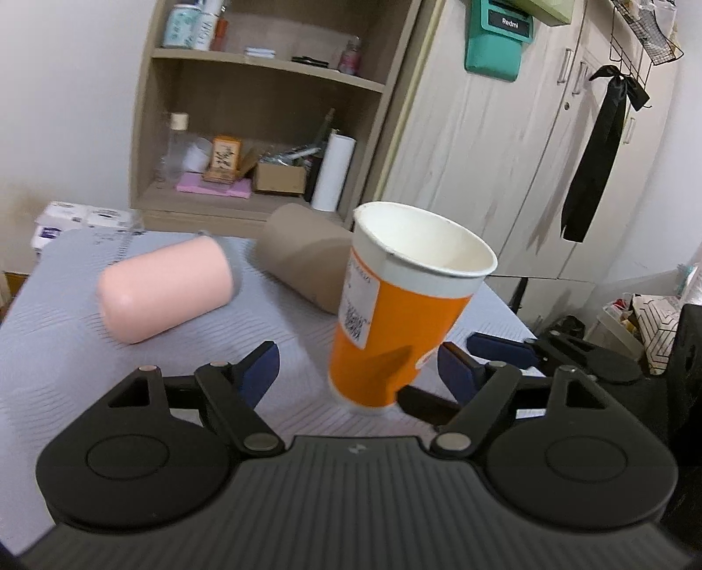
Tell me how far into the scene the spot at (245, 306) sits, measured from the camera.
Approx. 286 millimeters
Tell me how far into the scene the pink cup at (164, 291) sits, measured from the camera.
Approx. 207 millimeters
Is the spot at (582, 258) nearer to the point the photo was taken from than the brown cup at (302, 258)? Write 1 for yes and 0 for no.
0
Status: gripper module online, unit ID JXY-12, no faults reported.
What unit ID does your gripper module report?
My gripper module reports unit ID JXY-12.
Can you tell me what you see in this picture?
I see an upright orange and white cup near my black gripper, with a pink cup and a brown cup lying on their sides on a light blue tabletop, and shelves and white cabinets behind.
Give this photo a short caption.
Robot gripper near three cups on a table
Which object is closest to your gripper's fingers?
The upright orange and white cup
